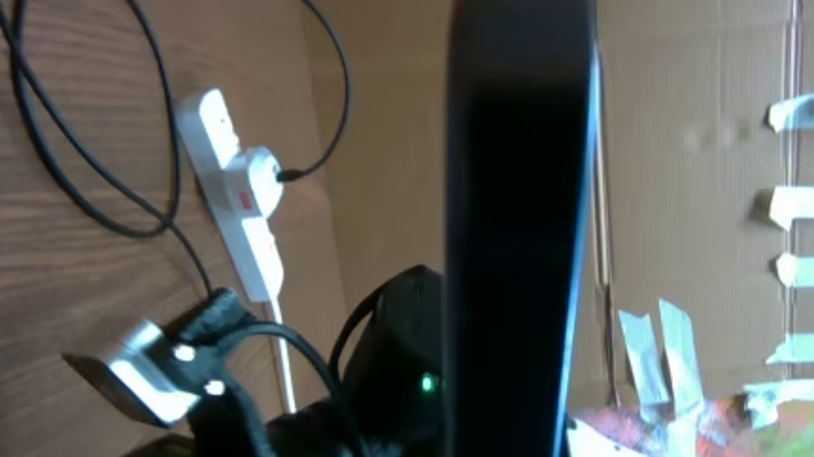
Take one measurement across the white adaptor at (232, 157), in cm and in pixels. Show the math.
Physical size ≈ 19.7 cm
Opposite edges: (205, 93), (283, 278)
Size in pixels = sqrt((283 - 205)^2 + (278 - 93)^2) = 201 px
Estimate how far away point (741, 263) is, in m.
1.012
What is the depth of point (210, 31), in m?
0.584
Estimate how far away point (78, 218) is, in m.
0.366
